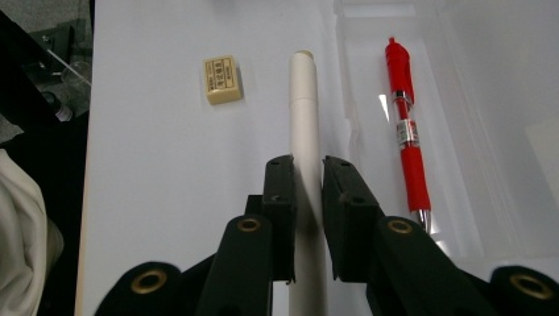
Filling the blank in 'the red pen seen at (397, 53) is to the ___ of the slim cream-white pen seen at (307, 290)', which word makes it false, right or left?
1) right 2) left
2)
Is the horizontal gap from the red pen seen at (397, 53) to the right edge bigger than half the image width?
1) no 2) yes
1)
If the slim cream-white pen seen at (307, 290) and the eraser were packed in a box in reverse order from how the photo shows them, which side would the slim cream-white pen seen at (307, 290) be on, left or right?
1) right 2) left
2)
